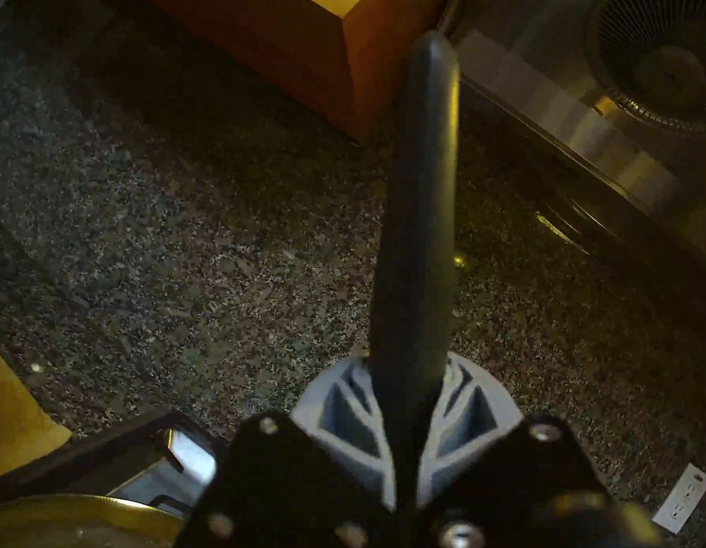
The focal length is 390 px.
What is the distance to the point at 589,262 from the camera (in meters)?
0.53

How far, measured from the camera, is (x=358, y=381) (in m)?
0.10

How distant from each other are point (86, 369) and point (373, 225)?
1.379 ft

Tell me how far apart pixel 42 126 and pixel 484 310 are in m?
0.78

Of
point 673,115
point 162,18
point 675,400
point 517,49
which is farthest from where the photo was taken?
point 162,18

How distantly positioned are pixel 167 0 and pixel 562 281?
2.392 ft

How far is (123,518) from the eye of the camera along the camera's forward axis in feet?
0.66

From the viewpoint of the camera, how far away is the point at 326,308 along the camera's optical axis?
554mm

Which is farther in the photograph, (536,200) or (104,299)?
(104,299)

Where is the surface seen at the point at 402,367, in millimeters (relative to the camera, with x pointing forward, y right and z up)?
(95, 12, -23)

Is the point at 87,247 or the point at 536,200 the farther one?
the point at 87,247

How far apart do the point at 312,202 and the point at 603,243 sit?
438mm

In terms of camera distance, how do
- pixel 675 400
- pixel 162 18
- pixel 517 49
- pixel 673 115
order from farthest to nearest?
1. pixel 162 18
2. pixel 675 400
3. pixel 517 49
4. pixel 673 115

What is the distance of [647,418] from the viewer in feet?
1.68

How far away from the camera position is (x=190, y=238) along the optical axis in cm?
57.2

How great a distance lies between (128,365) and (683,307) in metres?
0.84

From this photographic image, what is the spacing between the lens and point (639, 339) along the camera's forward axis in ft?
1.69

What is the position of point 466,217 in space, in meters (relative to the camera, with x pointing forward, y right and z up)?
(0.542, 0.162, 0.081)

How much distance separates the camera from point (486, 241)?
0.54 metres

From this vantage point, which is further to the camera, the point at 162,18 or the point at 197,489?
the point at 162,18

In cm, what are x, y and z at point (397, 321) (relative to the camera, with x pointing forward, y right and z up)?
(9.6, 1.0, -1.2)

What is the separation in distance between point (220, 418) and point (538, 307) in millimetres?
481

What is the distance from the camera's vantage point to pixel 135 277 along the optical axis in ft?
1.89
